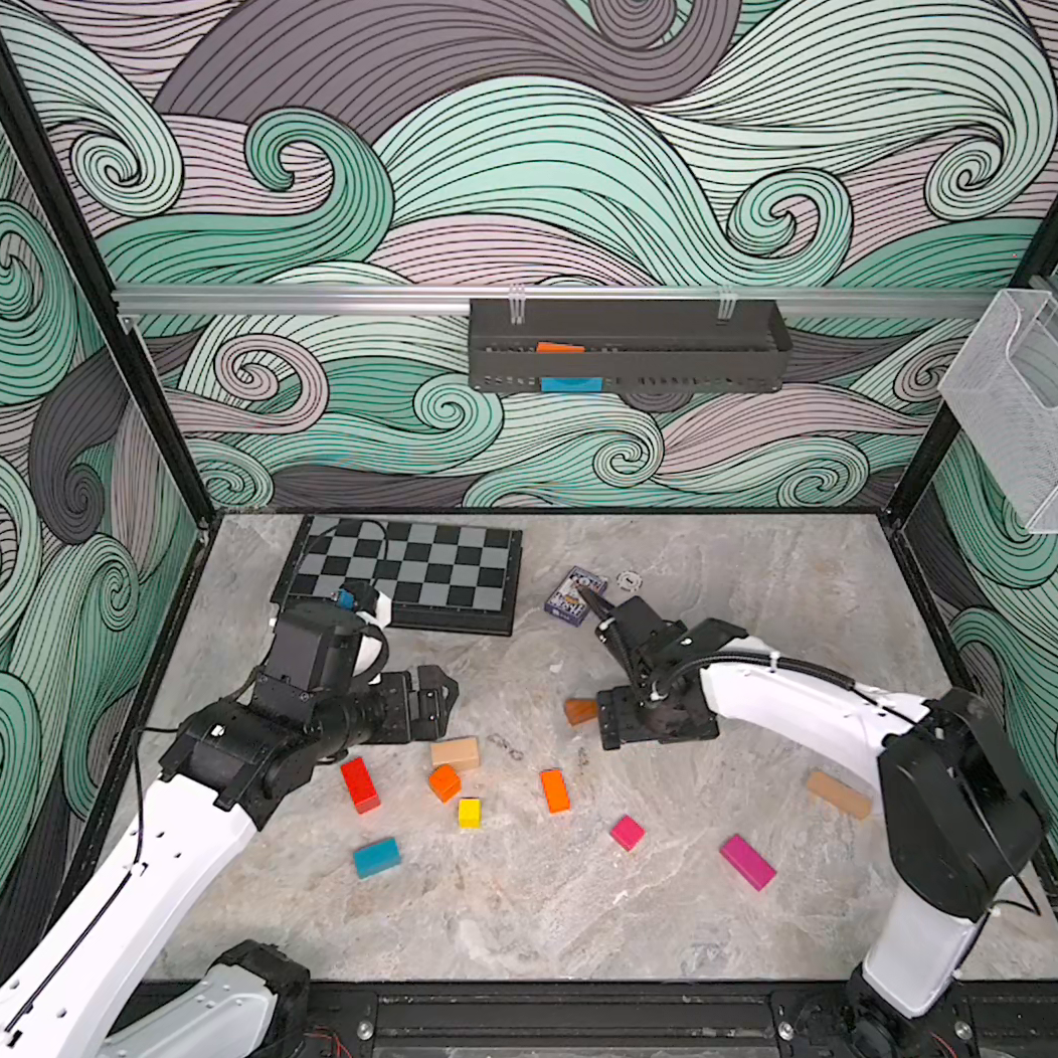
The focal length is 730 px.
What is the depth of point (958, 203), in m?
0.88
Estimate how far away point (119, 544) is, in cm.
103.2
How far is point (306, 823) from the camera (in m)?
0.90
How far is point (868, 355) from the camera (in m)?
1.05
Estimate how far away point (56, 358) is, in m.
0.89
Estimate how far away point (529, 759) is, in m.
0.95
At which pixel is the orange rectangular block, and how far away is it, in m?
(553, 783), 0.924 m
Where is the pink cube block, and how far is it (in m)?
(627, 833), 0.886 m
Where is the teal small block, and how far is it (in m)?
(370, 859), 0.868 m
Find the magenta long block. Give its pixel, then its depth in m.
(752, 866), 0.858 m
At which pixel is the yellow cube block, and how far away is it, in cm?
(470, 813), 87.9 cm
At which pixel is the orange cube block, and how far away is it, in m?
(445, 781), 0.910 m
